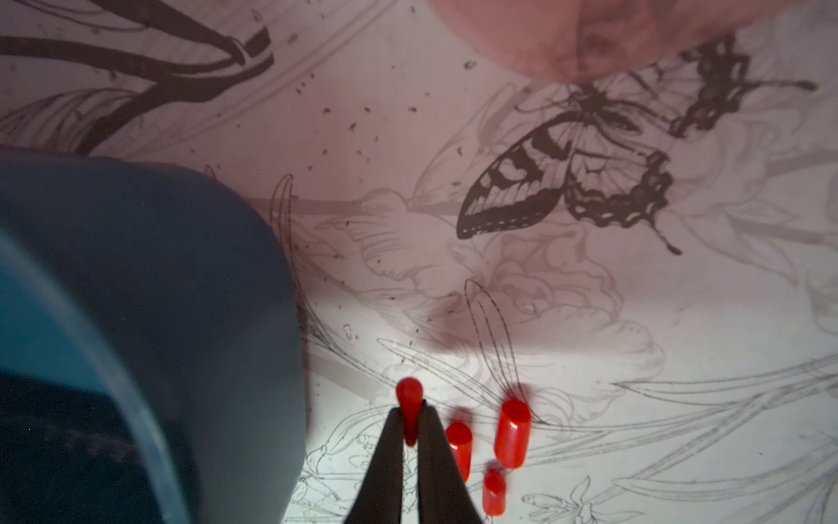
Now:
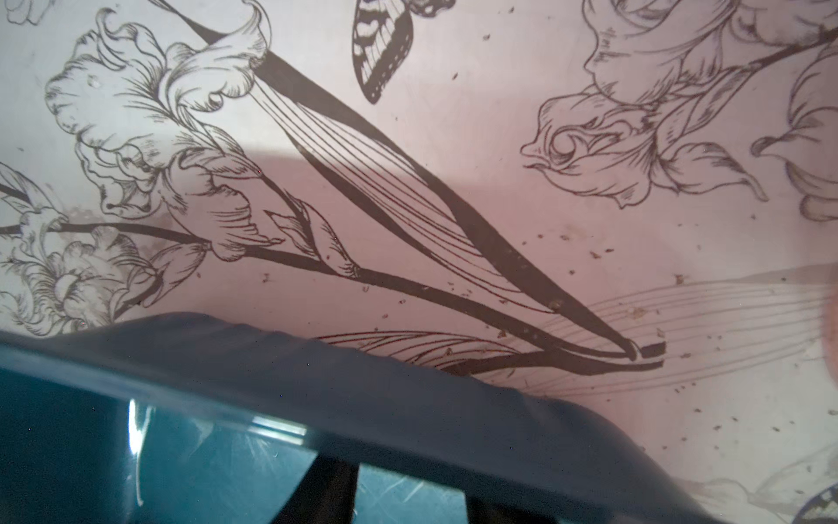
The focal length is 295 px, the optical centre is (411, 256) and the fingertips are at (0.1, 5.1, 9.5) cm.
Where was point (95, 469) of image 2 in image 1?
out of view
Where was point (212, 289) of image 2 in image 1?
out of view
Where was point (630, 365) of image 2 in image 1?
[243, 73]
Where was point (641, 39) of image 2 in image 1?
out of view
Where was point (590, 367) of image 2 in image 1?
[207, 89]
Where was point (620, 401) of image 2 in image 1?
[249, 123]
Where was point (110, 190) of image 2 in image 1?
out of view
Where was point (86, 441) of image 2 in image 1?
out of view
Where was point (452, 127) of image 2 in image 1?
out of view
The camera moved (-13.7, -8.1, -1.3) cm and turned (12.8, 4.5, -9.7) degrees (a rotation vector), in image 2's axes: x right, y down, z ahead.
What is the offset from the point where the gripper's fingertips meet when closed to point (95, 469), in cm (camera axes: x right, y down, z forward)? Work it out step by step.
In image 1: out of view, so can't triangulate
Estimated depth ≈ 13.2 cm
Right of the camera ≈ -14.2 cm
Down from the camera ≈ 8.9 cm
Offset = (right, down, depth) − fingertips = (-14.2, 8.9, 13.2) − (0.1, 5.1, 9.5) = (-14.3, 3.8, 3.7) cm
If I closed now, would that point be between the fingertips? no
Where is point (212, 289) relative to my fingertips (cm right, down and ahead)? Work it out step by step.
In image 1: out of view, so can't triangulate
Estimated depth ≈ 13.0 cm
Right of the camera = (x − centre x) × depth ÷ focal length = (212 − 411) × 13.0 ÷ 295 = -8.8 cm
Down from the camera = (y − centre y) × depth ÷ focal length = (289 − 256) × 13.0 ÷ 295 = 1.5 cm
Offset = (right, down, depth) − fingertips = (-8.8, 1.5, 13.0) − (0.1, 5.1, 9.5) = (-8.9, -3.6, 3.5) cm
If I closed now, would that point be between the fingertips? no
